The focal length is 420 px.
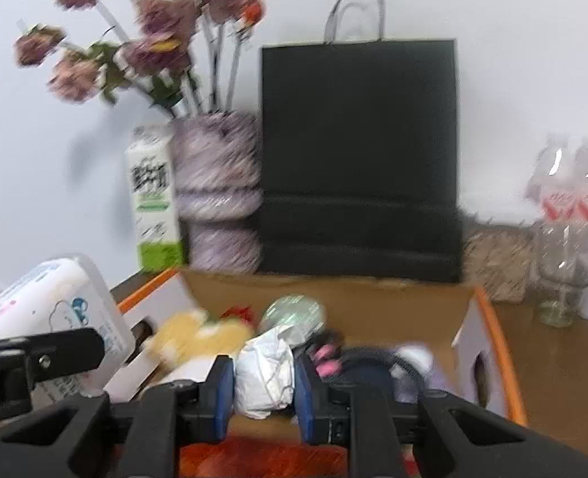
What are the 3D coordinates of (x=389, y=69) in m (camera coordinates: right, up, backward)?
(0.117, 0.204, -0.465)

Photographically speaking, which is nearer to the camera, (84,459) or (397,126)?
(84,459)

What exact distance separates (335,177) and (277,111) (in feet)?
0.374

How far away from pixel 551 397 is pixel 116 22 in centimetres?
86.5

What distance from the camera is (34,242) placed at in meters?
0.881

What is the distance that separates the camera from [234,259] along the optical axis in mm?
607

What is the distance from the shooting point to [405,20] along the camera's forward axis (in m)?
0.536

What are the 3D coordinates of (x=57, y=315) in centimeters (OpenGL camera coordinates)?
(-10.0, -3.2, -15.4)

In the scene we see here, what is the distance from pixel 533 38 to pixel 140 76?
0.576 meters

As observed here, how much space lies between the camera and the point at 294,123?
52.0 cm

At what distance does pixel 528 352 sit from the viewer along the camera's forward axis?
0.388 metres

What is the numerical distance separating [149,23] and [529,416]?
21.93 inches

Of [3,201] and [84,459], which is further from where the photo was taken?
[3,201]

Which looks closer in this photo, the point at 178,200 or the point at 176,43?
the point at 176,43

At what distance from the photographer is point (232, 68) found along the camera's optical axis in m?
0.617

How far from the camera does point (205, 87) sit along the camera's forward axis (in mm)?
569

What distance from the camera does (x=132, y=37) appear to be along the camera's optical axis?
661 millimetres
